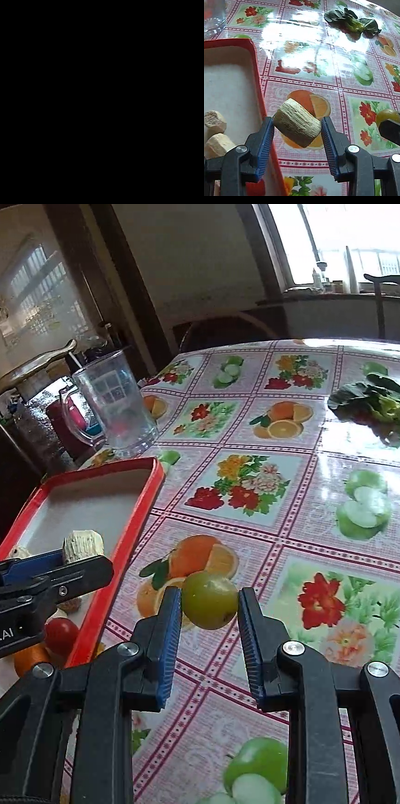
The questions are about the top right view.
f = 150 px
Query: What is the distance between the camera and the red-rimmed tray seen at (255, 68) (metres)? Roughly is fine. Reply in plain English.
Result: Looking through the camera, the red-rimmed tray seen at (255, 68) is about 0.20 m away.
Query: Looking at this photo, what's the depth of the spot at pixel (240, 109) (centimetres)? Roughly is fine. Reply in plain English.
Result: The spot at pixel (240, 109) has a depth from the camera of 19 cm.
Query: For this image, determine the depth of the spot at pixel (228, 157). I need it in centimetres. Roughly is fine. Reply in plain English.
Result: The depth of the spot at pixel (228, 157) is 7 cm.
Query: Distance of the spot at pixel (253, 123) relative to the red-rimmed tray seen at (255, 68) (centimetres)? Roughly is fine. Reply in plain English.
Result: The segment joining the red-rimmed tray seen at (255, 68) and the spot at pixel (253, 123) has a length of 8 cm.
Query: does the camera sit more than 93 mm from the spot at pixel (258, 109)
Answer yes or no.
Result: yes
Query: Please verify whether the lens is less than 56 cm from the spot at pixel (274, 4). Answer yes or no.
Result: yes
